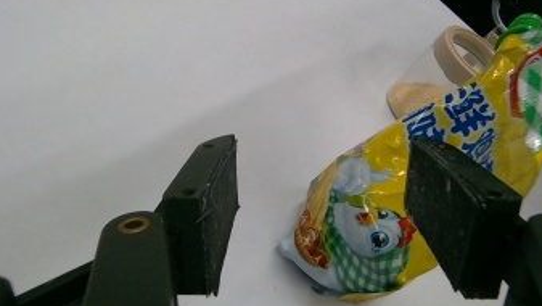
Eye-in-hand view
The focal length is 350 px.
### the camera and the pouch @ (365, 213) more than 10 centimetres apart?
yes

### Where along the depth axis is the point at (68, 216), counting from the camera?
21.2 centimetres

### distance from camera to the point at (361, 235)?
19.0 centimetres

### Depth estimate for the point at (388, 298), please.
26.1 centimetres

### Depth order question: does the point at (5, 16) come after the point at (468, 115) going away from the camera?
yes

